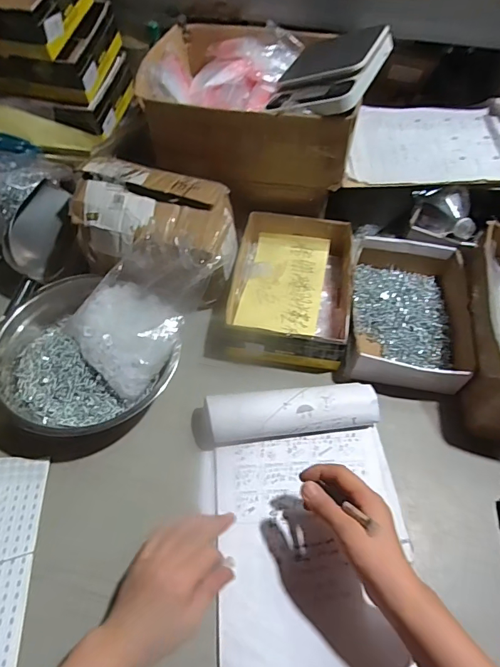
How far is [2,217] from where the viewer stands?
0.69 metres

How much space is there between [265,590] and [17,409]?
0.38 meters

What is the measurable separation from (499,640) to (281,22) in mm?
934

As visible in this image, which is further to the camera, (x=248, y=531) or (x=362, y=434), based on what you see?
(x=362, y=434)

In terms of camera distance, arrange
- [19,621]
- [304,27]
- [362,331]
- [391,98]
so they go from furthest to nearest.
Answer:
[391,98] > [304,27] > [362,331] > [19,621]

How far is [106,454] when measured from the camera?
57.6cm

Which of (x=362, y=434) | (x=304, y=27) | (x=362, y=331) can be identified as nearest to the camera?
(x=362, y=434)

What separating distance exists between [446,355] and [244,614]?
1.457ft

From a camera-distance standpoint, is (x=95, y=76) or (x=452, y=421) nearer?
(x=452, y=421)

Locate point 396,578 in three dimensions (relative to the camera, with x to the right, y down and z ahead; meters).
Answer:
(0.130, 0.217, 0.387)

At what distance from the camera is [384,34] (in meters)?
0.66

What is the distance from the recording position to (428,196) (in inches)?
28.77

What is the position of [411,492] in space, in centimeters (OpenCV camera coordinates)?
(20.5, 20.1, 55.2)

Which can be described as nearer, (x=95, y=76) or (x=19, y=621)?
(x=19, y=621)

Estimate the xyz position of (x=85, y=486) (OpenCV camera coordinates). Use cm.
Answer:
(-20.8, 19.4, 55.3)

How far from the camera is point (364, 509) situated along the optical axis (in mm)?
428

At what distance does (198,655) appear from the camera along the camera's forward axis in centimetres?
45.9

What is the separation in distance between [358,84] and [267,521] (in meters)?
0.58

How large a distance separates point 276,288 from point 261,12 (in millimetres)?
480

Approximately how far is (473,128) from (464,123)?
23 millimetres

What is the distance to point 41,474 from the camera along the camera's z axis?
1.782 ft

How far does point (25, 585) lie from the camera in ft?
1.57

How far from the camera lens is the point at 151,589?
425mm
